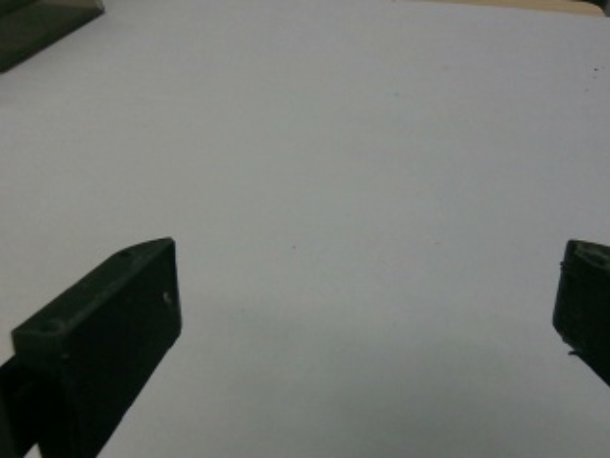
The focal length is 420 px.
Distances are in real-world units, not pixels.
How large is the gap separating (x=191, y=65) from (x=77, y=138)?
0.346 feet

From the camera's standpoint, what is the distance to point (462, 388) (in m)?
0.142

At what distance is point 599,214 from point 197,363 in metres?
0.192

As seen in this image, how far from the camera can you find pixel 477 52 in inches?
11.95

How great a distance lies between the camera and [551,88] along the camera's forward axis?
26.3 cm

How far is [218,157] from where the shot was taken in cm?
24.3

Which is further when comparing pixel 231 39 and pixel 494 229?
pixel 231 39

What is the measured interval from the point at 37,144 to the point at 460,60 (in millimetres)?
293

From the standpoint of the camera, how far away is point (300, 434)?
0.138m

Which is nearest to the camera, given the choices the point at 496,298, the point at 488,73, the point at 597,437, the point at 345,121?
the point at 597,437

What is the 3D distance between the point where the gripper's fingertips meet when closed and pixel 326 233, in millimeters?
85

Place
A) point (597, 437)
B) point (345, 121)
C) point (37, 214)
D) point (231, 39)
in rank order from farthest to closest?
point (231, 39), point (345, 121), point (37, 214), point (597, 437)

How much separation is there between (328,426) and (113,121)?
239mm

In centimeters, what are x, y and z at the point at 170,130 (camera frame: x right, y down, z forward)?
(-8.5, -6.2, 26.7)

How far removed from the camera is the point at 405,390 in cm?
14.3

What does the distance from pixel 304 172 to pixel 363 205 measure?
0.041m

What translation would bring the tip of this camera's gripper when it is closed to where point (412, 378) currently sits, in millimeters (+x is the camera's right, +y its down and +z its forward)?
(23, 45, 34)

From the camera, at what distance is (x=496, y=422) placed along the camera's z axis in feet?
0.436

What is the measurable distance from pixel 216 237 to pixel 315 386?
0.088 m

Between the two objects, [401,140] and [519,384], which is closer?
[519,384]

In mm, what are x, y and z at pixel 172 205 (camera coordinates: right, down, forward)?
(-69, -12, 220)

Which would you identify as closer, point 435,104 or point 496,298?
point 496,298

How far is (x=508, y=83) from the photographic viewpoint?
0.272 m

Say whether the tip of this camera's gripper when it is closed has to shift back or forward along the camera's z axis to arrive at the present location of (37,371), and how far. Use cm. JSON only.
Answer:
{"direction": "back", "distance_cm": 5.1}

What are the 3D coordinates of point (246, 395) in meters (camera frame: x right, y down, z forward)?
(-0.020, 0.059, 0.148)

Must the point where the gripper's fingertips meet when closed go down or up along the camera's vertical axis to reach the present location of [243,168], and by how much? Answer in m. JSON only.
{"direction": "up", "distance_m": 0.042}

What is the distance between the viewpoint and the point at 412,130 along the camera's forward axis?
24.5cm
